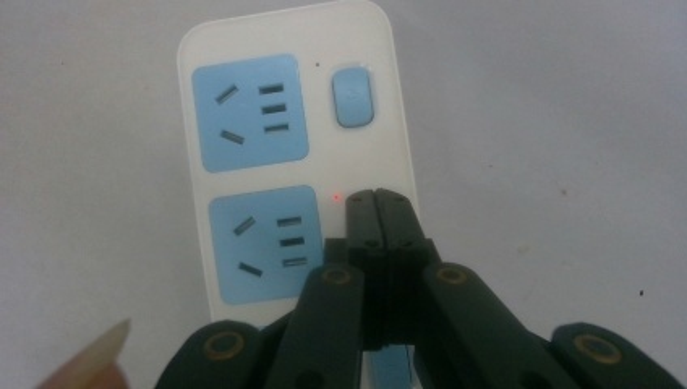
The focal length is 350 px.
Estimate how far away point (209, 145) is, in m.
0.110
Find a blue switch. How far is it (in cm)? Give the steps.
Pixel: (352, 76)
Opposite edges: (348, 69), (357, 126)
Apparent size = √((357 − 348)² + (126 − 69)²) = 58 px
Physical size ≈ 1.8 cm
Distance from the camera = focal length × physical size ÷ apparent size = 350 × 1.8 ÷ 58 = 10.9 cm
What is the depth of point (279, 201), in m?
0.109
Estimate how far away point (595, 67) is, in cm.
13.5
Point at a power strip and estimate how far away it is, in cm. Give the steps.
Pixel: (294, 120)
Opposite edges: (192, 179), (406, 147)
Apparent size = √((406 − 192)² + (179 − 147)²) = 216 px
Physical size ≈ 6.8 cm
Distance from the camera = focal length × physical size ÷ apparent size = 350 × 6.8 ÷ 216 = 11.0 cm
